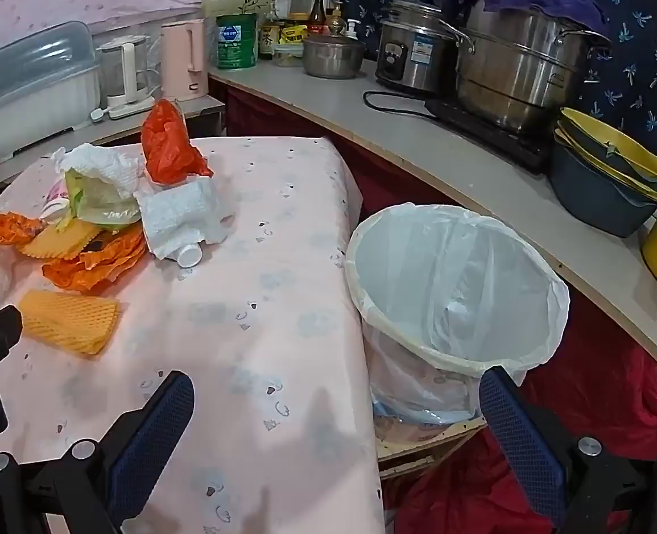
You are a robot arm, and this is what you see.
Would you say pixel column 164, row 359 is behind pixel column 216, row 104, depth-wise, from the camera's view?
No.
Guess how far pixel column 58, row 251 is from the lens. Roughly is fine.
Around 11 inches.
distance from camera to pixel column 606, row 208? Roughly is fine.
Around 16 inches.
From where this photo was taken, how far away is pixel column 294, row 76? Roughly is fine.
Around 35 inches.
What's the camera's distance to pixel column 466, row 140? Roughly is fine.
Around 25 inches.
What's the range from the camera to pixel column 247, row 267? Roughly is fine.
Around 14 inches.
How long would a straight line from pixel column 606, row 208 to pixel column 216, row 104 be? Roughly is fine.
Around 37 inches.
